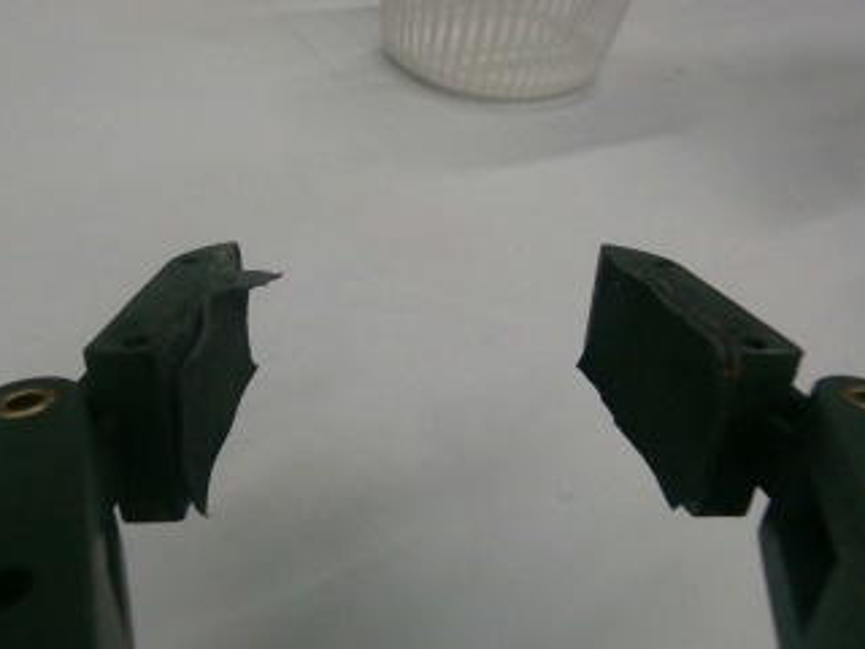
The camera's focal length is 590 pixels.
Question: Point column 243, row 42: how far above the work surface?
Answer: Its height is 0.0 in.

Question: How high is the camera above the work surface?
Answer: It's 5.5 in up.

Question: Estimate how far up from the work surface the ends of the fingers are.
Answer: I'd estimate 2.5 in.

